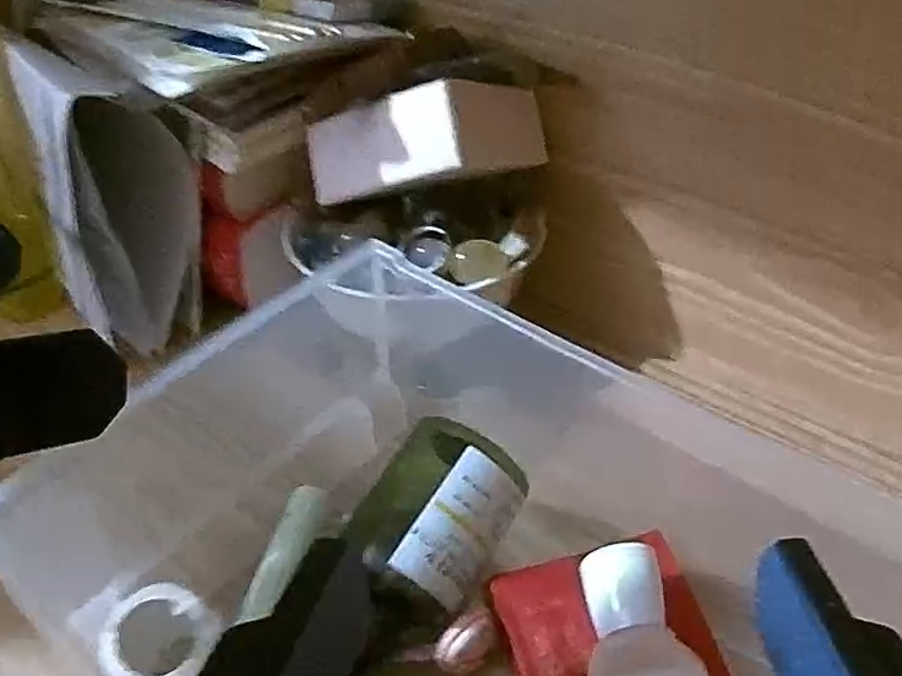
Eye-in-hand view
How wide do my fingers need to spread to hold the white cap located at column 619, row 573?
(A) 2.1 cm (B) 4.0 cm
(A)

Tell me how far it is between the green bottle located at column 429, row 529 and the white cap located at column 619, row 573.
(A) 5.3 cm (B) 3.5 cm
(A)

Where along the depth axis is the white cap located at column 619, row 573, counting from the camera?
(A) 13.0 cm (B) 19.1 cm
(B)

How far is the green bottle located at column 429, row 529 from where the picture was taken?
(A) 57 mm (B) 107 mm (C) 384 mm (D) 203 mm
(D)

